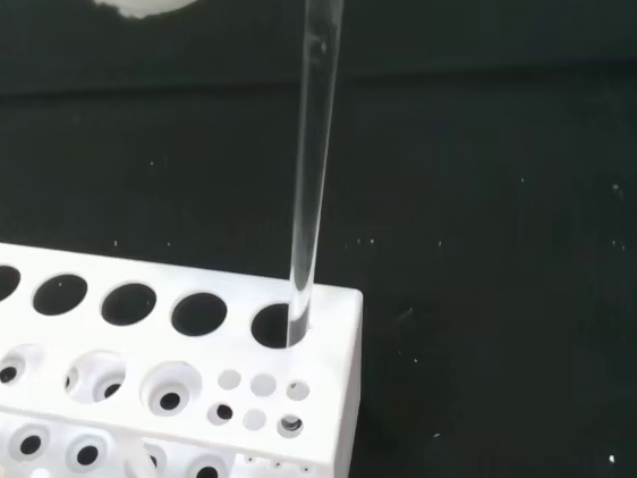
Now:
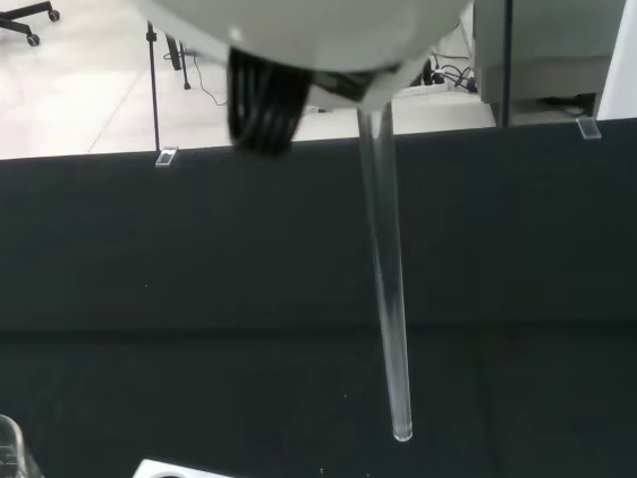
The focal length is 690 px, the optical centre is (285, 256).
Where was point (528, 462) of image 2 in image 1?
[348, 221]
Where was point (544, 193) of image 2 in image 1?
out of view
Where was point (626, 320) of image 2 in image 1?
[472, 70]
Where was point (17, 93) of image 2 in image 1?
out of view
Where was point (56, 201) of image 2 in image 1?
out of view
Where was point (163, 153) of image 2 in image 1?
out of view
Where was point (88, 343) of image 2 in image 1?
out of view
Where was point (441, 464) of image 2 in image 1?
[253, 229]
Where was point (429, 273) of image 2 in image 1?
[262, 27]
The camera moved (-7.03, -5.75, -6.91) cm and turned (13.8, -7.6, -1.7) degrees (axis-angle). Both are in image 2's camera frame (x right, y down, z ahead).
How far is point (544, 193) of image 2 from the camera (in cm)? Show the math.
Match in image 1: out of view, so can't triangulate
Depth by eye: about 69.9 cm
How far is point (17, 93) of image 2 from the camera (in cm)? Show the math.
Match in image 1: out of view, so can't triangulate
Depth by eye: about 307.1 cm
